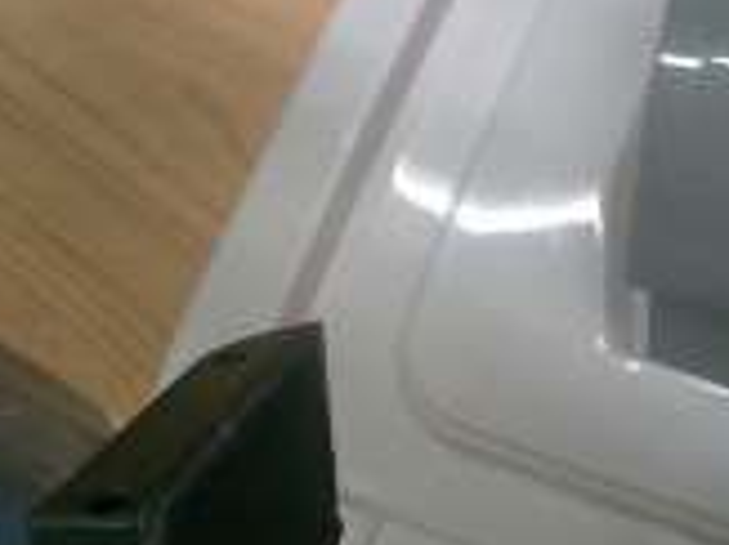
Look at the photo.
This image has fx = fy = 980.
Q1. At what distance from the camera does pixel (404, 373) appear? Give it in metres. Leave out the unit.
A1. 0.163

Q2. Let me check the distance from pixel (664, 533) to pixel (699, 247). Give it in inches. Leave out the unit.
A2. 1.8

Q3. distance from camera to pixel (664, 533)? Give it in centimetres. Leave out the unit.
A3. 14.0

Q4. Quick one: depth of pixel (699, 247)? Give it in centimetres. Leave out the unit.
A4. 12.9

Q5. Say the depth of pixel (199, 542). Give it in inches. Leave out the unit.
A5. 2.9

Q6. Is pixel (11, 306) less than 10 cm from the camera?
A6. No

